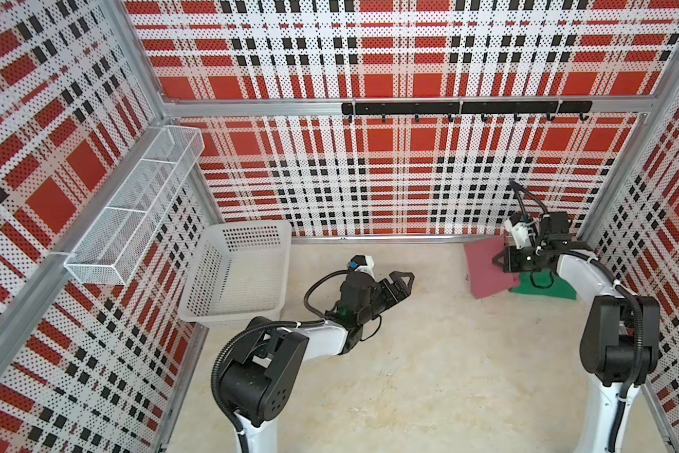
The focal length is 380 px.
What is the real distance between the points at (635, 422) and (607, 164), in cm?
68.4
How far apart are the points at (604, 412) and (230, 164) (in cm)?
105.9
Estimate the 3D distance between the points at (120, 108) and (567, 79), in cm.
99.7
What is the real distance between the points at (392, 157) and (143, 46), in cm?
61.4
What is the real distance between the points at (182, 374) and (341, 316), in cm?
52.0
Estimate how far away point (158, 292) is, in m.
0.924
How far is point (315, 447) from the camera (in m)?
0.838
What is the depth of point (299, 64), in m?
0.851
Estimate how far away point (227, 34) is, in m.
0.803
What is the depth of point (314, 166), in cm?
107.8
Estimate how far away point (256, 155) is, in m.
1.047
